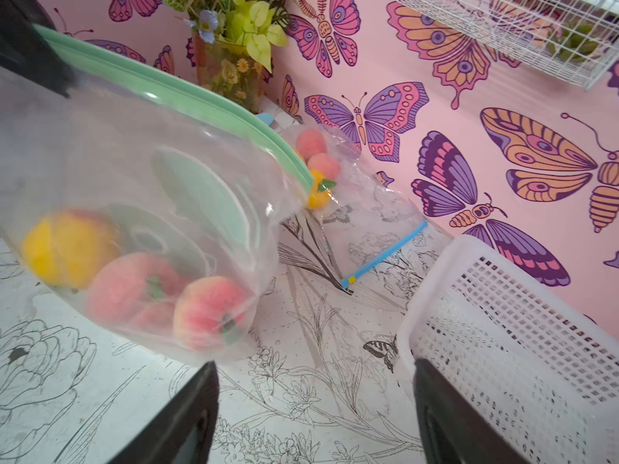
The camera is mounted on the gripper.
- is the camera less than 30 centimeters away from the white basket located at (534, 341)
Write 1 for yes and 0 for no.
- 0
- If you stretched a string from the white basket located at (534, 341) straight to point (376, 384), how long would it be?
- 27.5 centimeters
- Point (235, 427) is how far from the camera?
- 30.1 centimeters
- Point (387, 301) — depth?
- 44.0 centimeters
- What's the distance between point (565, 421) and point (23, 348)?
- 71.7 centimeters
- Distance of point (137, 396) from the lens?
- 30.0 centimeters
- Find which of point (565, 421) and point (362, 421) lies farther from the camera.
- Point (565, 421)
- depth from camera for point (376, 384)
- 35.9 centimeters
